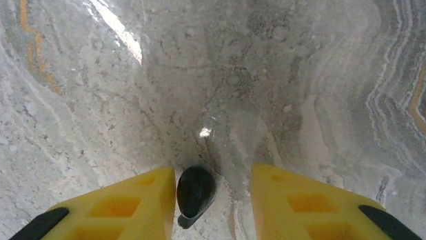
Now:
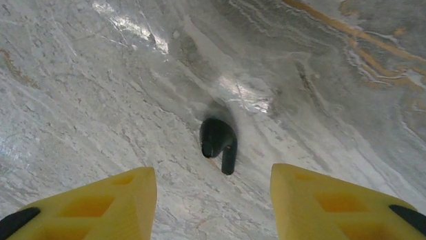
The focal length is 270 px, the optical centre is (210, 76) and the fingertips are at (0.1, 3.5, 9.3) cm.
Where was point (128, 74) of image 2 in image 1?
[200, 124]
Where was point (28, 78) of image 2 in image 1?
[51, 78]
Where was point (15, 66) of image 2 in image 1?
[40, 57]
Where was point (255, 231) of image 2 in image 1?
out of view
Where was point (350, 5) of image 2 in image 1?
out of view
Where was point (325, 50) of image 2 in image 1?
[418, 175]
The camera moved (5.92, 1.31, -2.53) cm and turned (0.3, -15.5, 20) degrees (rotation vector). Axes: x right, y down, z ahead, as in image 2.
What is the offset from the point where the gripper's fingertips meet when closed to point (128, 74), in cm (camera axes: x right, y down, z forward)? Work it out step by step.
Match in image 1: (200, 124)
Lens distortion: small
Corrected for the turn = (200, 124) rotated by (-0.3, 15.5, -20) degrees = (291, 115)
Parallax in x = 291 - 128 = 163 px
Pixels from centre = 291 - 210 = 81 px
Depth = (focal length * move right - pixels from centre * move ahead) / parallax = (270 * 5.92 - 81 * (-2.53)) / 163 = (1598.4 - (-204.93)) / 163 = 1803.33 / 163 = 11.1 cm
Right of the camera = (x - centre x) * depth / focal length = (128 - 210) * 11.1 / 270 = -3.4 cm
Down from the camera = (y - centre y) * depth / focal length = (74 - 76) * 11.1 / 270 = -0.1 cm
Offset = (right, down, depth) - fingertips = (-3.4, -0.1, 11.1) - (0.1, 3.5, 9.3) = (-3.5, -3.6, 1.8) cm
Would closing now pinch that exact spot? no
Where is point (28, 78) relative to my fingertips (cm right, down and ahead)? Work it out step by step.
Match in image 1: (51, 78)
Lens distortion: small
Corrected for the turn = (51, 78) rotated by (-0.3, 15.5, -20) degrees = (145, 116)
Parallax in x = 145 - 28 = 117 px
Pixels from centre = 145 - 210 = -65 px
Depth = (focal length * move right - pixels from centre * move ahead) / parallax = (270 * 5.92 - (-65) * (-2.53)) / 117 = (1598.4 - 164.45) / 117 = 1433.95 / 117 = 12.3 cm
Right of the camera = (x - centre x) * depth / focal length = (28 - 210) * 12.3 / 270 = -8.3 cm
Down from the camera = (y - centre y) * depth / focal length = (78 - 76) * 12.3 / 270 = 0.1 cm
Offset = (right, down, depth) - fingertips = (-8.3, 0.1, 12.3) - (0.1, 3.5, 9.3) = (-8.4, -3.4, 3.0) cm
Would closing now pinch that exact spot? no
